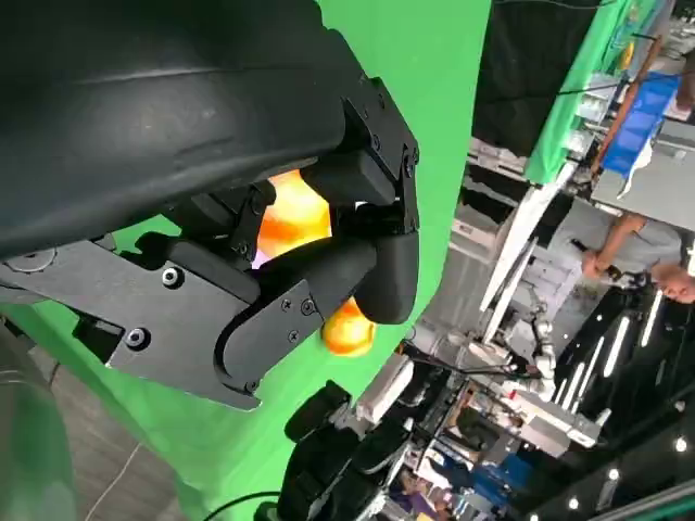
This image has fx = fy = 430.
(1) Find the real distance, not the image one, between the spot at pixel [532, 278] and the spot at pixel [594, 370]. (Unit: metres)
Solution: 1.480
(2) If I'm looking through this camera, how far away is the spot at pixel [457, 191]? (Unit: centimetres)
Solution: 75.0
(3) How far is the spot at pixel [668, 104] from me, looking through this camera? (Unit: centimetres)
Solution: 99.4
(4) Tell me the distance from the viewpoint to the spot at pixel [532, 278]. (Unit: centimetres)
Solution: 394.1
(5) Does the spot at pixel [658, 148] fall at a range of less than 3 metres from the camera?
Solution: Yes
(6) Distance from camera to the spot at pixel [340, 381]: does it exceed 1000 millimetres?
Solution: No
